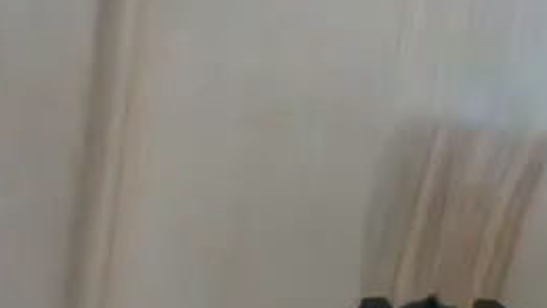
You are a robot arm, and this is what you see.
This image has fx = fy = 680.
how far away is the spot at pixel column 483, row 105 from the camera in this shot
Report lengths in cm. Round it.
13
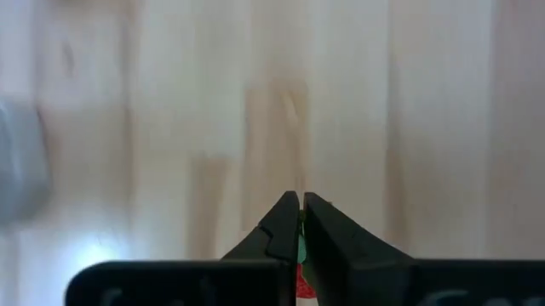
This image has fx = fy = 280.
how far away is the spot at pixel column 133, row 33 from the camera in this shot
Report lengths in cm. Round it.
21
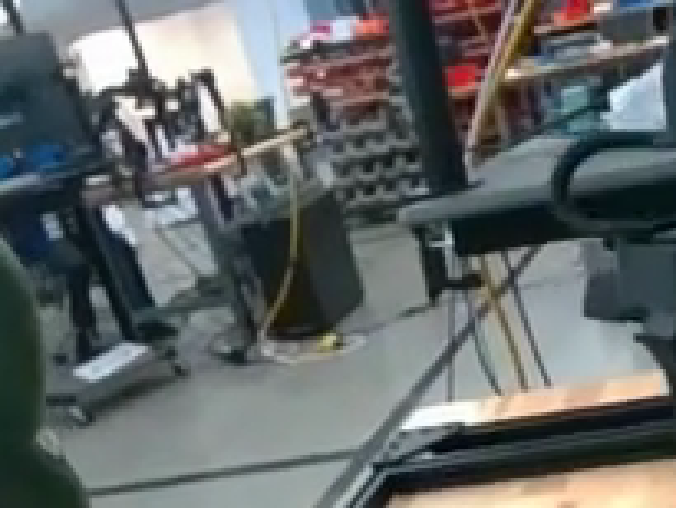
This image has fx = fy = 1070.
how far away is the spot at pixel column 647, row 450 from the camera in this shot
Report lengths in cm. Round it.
74
